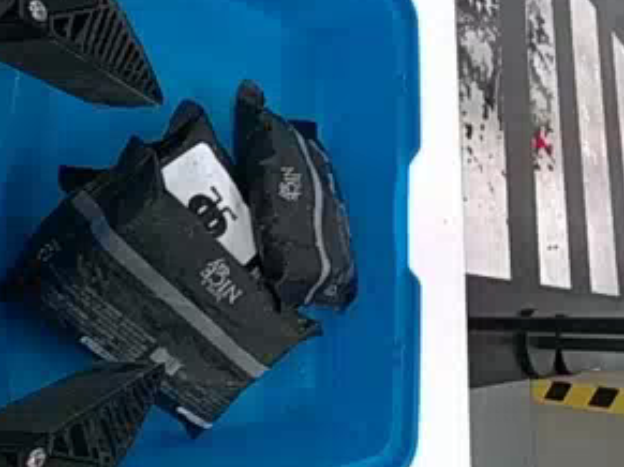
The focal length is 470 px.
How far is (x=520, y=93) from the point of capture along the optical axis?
2416mm

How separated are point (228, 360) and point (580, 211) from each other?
3.059 metres

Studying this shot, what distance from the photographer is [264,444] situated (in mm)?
259

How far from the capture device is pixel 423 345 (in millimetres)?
414

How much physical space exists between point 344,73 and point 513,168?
2180 mm

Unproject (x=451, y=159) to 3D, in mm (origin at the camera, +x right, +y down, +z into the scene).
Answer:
(146, -77, 481)

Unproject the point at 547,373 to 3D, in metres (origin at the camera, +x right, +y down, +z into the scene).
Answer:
(1.155, 0.688, 2.224)

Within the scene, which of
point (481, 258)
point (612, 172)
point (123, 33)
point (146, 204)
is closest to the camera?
point (123, 33)

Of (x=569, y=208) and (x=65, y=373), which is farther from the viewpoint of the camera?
(x=569, y=208)

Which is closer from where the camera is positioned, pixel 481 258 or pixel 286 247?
pixel 286 247

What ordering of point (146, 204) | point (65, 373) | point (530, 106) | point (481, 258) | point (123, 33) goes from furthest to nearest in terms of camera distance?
1. point (530, 106)
2. point (481, 258)
3. point (65, 373)
4. point (146, 204)
5. point (123, 33)

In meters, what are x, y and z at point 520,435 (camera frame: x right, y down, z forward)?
(0.931, 0.908, 2.037)

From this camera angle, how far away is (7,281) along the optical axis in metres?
0.208

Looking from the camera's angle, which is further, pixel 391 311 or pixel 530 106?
pixel 530 106

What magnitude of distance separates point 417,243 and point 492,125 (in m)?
1.985

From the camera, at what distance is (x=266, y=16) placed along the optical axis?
329mm

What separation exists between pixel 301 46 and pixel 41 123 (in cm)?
18.9

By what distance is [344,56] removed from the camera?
1.123 ft

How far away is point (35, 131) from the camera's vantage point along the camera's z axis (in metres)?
0.229

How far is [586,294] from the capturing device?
2703 millimetres

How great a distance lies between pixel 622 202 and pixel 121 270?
3955 millimetres

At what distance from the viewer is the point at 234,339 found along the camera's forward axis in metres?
0.230

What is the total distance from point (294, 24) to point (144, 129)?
0.474 feet
